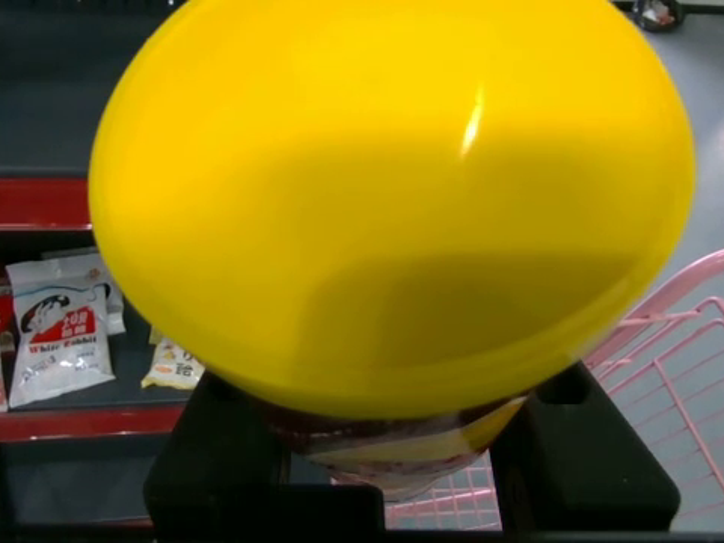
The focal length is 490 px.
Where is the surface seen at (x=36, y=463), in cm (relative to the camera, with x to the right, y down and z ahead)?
(-66.0, 39.1, 97.0)

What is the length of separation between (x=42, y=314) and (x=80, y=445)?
1.427 ft

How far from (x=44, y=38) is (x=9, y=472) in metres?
0.875

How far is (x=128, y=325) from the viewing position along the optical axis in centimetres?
74.9

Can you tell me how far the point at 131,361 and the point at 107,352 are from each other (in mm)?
36

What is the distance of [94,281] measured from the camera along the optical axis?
743 millimetres

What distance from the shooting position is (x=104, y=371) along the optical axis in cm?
69.4

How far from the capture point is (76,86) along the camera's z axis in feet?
1.473

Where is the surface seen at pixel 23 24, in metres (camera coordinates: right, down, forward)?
(-0.366, -0.267, 0.517)

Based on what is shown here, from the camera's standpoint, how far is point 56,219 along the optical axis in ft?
1.227

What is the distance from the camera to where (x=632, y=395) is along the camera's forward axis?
134.7cm

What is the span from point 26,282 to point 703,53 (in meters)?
3.595

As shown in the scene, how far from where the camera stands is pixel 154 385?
69.8 centimetres

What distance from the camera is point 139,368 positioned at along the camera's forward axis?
0.713 meters

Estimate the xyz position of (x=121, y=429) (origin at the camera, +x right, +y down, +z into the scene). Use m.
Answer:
(-0.344, 0.226, 0.688)

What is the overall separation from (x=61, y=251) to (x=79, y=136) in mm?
440

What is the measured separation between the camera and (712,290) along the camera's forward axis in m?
1.653
